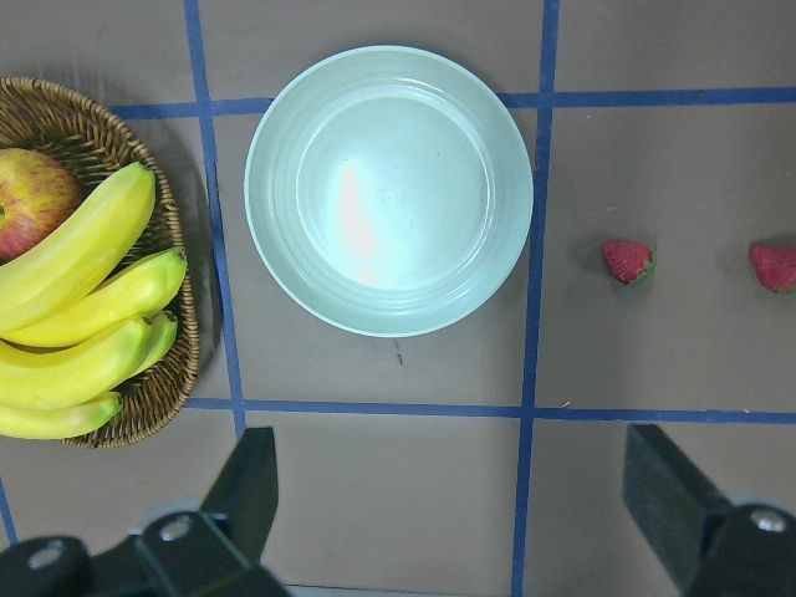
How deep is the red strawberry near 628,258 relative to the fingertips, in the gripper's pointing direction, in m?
0.248
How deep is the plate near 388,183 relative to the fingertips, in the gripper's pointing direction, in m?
0.273
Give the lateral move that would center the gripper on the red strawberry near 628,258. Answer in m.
0.133 to the right
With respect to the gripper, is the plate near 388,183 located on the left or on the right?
left
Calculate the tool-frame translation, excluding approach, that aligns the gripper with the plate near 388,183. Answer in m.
0.031 to the left, 0.065 up
